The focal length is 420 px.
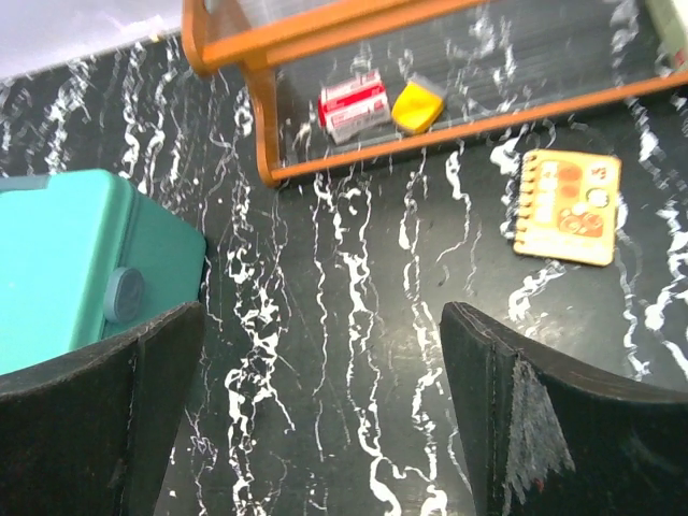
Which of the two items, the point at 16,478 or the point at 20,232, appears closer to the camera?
the point at 16,478

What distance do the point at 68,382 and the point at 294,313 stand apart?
14.21 inches

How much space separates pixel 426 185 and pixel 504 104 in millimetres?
120

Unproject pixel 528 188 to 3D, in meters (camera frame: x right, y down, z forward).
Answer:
(0.174, -0.069, 0.398)

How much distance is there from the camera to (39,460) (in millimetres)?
65

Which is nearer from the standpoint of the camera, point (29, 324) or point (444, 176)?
point (29, 324)

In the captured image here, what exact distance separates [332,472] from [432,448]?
0.305ft

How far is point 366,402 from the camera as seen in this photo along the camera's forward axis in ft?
1.280

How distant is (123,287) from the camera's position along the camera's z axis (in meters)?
0.344

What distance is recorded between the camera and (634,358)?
343 millimetres

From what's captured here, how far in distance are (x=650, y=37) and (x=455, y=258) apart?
299 mm

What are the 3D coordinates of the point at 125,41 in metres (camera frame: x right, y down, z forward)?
(-0.335, -0.337, 0.638)

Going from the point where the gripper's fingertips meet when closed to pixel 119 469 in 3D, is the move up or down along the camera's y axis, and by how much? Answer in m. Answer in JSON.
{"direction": "down", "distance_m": 0.028}

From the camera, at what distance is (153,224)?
1.298ft

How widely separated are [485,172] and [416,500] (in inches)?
12.25

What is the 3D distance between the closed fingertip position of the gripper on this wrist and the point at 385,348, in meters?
0.263

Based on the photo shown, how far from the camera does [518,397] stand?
88mm

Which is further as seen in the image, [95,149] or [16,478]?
[95,149]

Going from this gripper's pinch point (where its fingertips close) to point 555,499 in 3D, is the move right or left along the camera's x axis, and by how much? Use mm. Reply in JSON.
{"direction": "right", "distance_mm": 47}

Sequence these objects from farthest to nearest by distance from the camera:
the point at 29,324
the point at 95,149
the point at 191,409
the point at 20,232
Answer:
the point at 95,149 → the point at 191,409 → the point at 20,232 → the point at 29,324

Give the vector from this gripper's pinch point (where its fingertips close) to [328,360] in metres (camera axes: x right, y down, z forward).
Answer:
(-0.008, 0.079, 0.262)

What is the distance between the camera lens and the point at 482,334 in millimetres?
109

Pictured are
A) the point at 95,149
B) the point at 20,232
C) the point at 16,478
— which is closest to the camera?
the point at 16,478

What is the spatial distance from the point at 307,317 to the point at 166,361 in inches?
12.51

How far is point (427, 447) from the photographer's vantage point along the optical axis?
14.38 inches

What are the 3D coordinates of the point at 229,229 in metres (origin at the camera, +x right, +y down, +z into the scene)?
(-0.133, -0.037, 0.488)

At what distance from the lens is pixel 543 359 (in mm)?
91
